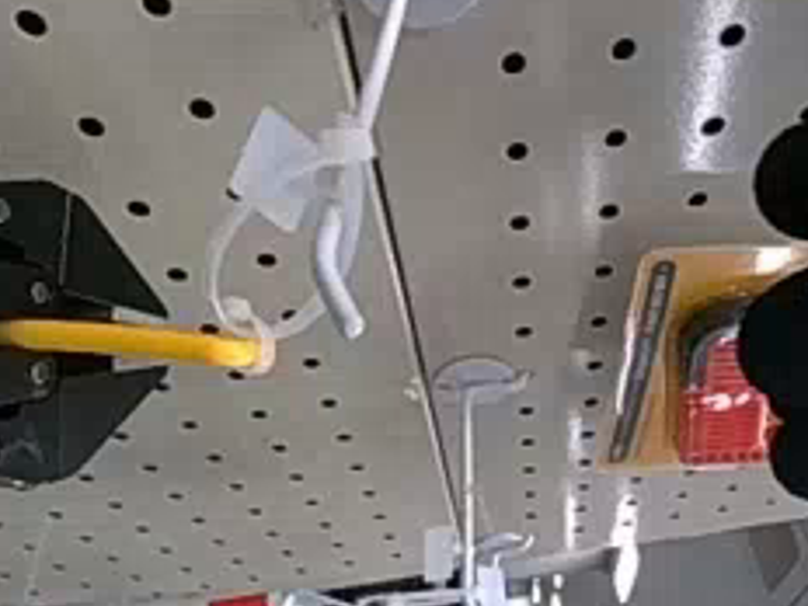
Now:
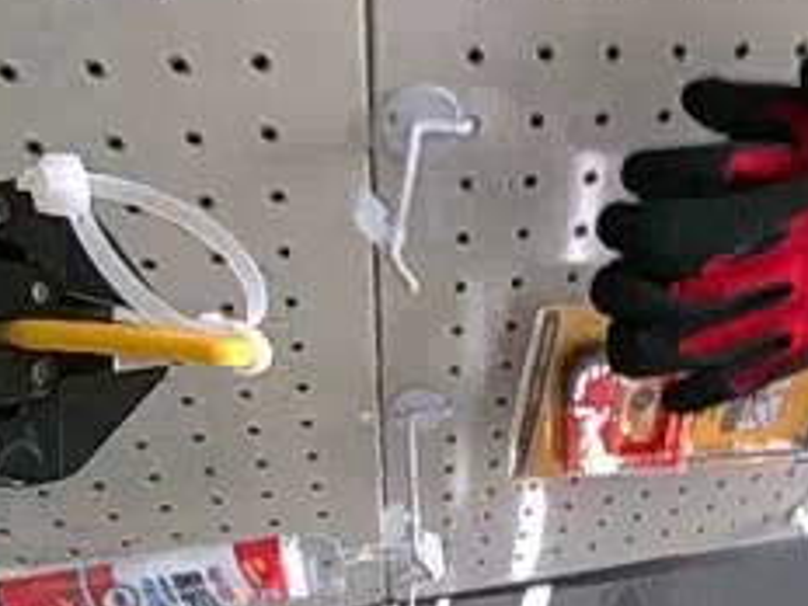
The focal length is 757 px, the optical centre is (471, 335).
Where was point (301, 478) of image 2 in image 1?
[334, 460]
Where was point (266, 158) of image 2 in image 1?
[168, 46]
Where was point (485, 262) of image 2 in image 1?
[557, 184]
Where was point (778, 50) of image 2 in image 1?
out of view
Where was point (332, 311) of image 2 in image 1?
hidden
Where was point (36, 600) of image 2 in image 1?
out of view
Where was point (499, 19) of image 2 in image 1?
out of view
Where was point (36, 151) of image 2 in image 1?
out of view
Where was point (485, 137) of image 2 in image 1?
out of view
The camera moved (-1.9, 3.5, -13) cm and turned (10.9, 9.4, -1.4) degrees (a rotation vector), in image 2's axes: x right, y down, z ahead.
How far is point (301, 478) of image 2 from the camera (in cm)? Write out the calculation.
Same point in image 1: (334, 460)
Lens distortion: small
Corrected for the turn = (334, 460) rotated by (-10.9, -9.4, 1.4) degrees = (184, 619)
Parallax in y = 619 - 478 = 141 px
Pixels from centre = 619 - 335 = 284 px
Depth = (focal length * move down - pixels from centre * move ahead) / parallax = (757 * 3.5 - 284 * (-13)) / 141 = (2649.5 - (-3692)) / 141 = 6341.5 / 141 = 45.0 cm
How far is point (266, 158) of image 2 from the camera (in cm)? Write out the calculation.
Same point in image 1: (168, 46)
Lens distortion: small
Corrected for the turn = (168, 46) rotated by (-10.9, -9.4, 1.4) degrees = (40, 177)
Parallax in x = 40 - 266 = -226 px
Pixels from centre = 40 - 471 = -431 px
Depth = (focal length * move right - pixels from centre * move ahead) / parallax = (757 * (-1.9) - (-431) * (-13)) / (-226) = (-1438.3 - 5603) / (-226) = -7041.3 / (-226) = 31.2 cm
